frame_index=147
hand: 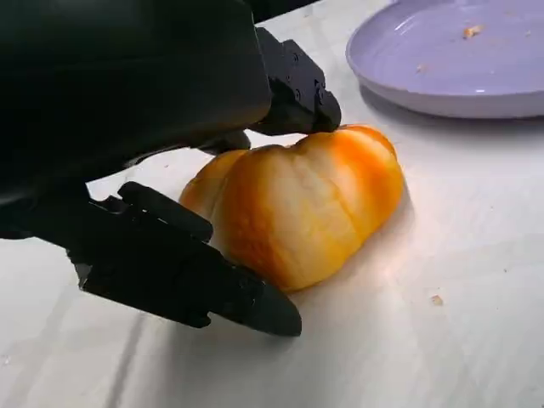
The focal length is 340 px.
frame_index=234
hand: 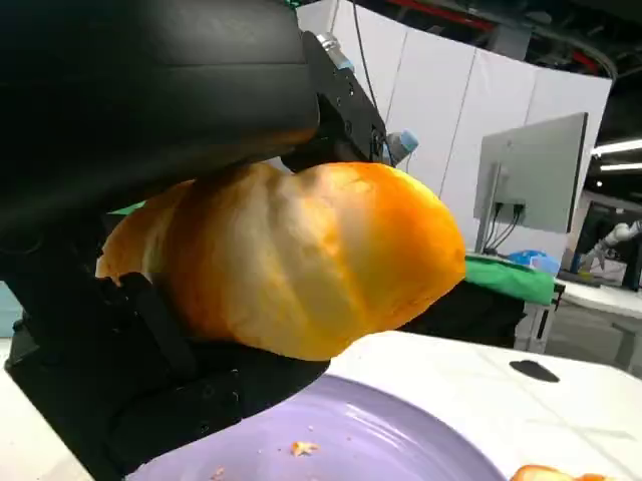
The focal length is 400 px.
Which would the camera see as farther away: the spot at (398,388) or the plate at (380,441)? the spot at (398,388)
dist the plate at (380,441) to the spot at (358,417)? 2.3cm
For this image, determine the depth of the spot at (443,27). 343.8cm
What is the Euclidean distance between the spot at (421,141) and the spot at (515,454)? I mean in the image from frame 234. 195.1cm
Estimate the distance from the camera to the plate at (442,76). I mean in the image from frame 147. 21.6cm
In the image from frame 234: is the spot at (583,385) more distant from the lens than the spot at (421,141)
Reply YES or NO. NO
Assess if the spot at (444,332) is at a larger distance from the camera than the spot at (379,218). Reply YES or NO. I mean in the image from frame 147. NO
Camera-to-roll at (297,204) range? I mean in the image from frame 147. 12.0cm
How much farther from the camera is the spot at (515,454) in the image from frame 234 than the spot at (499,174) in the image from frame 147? 13.4cm
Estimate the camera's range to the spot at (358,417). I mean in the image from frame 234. 27.1cm
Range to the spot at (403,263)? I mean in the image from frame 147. 13.5cm
